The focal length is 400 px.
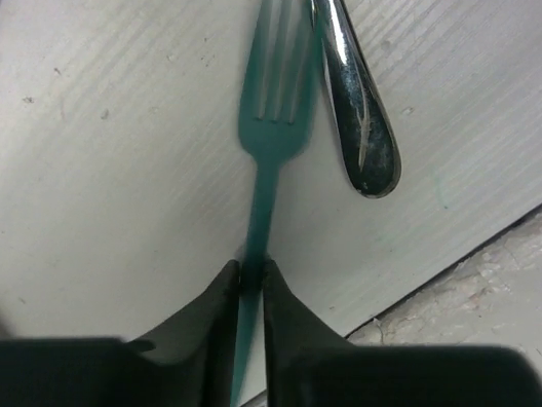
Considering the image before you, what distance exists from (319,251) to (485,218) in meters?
0.06

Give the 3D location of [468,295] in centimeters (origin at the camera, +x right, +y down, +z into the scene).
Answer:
(7.4, 3.5, 14.9)

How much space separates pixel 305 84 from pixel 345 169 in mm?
30

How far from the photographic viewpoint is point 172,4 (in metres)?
0.11

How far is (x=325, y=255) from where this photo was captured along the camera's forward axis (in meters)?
0.15

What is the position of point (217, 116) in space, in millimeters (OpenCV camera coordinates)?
(-17, -27, 124)

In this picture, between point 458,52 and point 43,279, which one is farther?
point 43,279

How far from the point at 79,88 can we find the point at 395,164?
0.10 metres

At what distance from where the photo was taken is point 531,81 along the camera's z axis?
0.386ft

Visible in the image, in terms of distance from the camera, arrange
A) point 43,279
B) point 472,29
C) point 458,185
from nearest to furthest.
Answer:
point 472,29 → point 458,185 → point 43,279

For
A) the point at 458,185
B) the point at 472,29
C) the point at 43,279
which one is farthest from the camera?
the point at 43,279

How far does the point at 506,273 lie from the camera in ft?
0.47

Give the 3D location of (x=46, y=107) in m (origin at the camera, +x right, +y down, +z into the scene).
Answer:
(-0.070, -0.030, 0.124)

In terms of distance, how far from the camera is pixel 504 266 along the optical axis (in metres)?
0.14

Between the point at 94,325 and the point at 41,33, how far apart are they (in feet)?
0.36

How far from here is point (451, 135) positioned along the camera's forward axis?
0.12 metres

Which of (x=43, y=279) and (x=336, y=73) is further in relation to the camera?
(x=43, y=279)

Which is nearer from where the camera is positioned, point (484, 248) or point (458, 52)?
point (458, 52)

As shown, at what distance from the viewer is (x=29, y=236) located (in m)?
0.15

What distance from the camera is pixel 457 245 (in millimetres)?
143

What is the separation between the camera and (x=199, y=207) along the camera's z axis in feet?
0.45

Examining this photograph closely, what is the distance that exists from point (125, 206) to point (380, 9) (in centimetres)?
10.1

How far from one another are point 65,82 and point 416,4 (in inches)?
4.07
